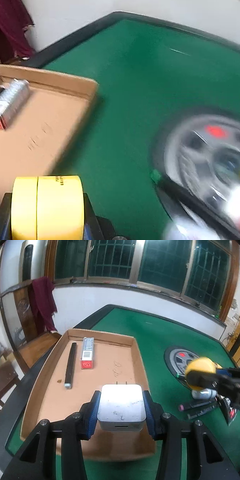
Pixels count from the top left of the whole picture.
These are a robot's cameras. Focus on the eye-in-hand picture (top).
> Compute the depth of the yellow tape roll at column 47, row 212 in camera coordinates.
about 88 millimetres
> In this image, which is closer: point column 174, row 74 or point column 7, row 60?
point column 174, row 74
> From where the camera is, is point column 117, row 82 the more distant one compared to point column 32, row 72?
yes
